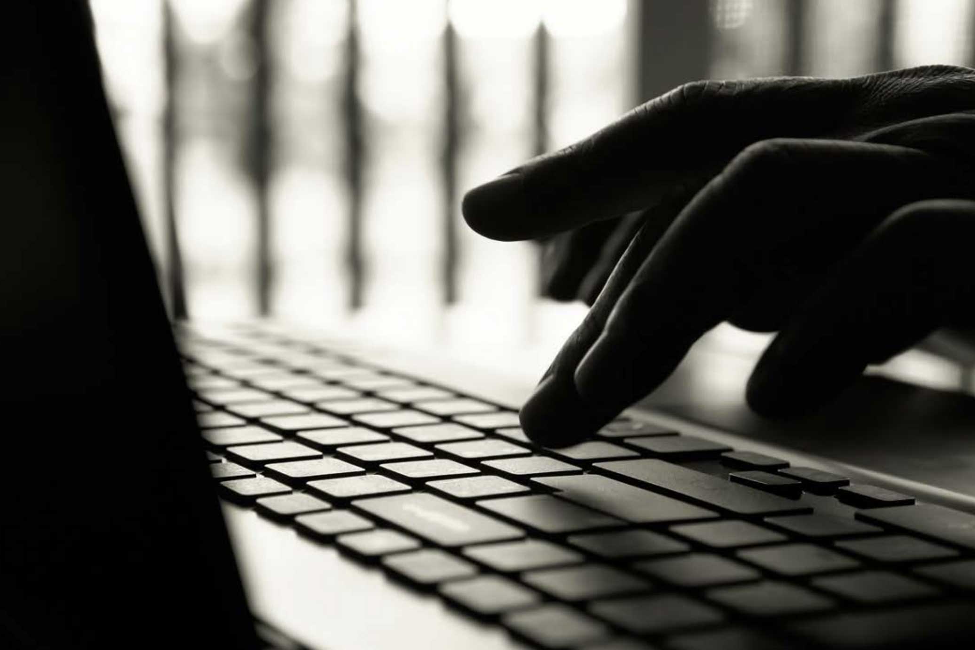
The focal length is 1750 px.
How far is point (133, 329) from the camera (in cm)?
17.0
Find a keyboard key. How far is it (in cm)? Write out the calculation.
Location: (701, 487)
Opposite edges: (560, 478), (809, 511)
Size in the image = sqrt((809 - 560)^2 + (511 - 478)^2) = 251 px
Physical size ≈ 3.4 cm
Distance from the camera = focal length * physical size / size in the image = 1750 * 3.4 / 251 = 23.7 cm
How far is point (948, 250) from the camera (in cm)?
23.0
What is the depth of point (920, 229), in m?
0.229
